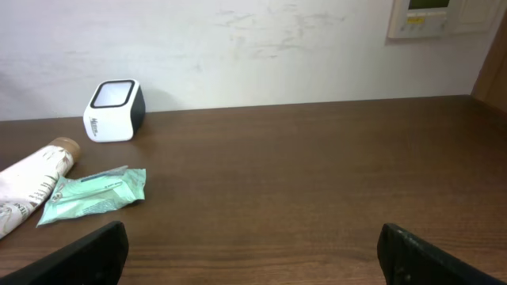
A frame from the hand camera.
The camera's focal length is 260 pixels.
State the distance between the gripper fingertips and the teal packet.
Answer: About 31 centimetres
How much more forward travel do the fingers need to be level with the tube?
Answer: About 22 centimetres
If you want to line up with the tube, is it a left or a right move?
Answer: Left
